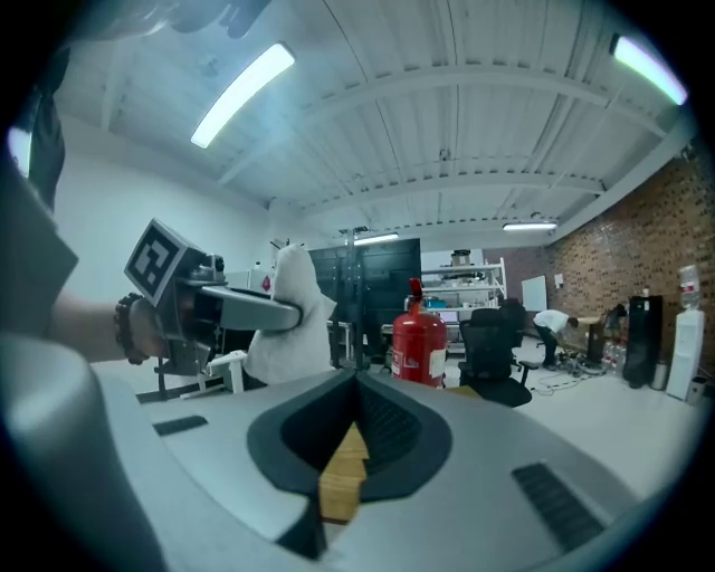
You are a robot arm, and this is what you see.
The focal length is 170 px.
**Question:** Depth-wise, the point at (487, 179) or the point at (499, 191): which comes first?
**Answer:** The point at (487, 179)

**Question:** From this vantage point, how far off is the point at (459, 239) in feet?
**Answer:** 11.5 ft

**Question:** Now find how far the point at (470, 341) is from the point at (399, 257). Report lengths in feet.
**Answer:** 3.5 ft

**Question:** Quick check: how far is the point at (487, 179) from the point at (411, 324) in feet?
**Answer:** 8.9 ft

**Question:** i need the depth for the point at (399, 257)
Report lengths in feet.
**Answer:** 4.3 ft

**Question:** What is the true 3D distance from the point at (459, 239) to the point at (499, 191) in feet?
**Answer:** 5.0 ft

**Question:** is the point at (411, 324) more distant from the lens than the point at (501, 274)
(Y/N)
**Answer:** N

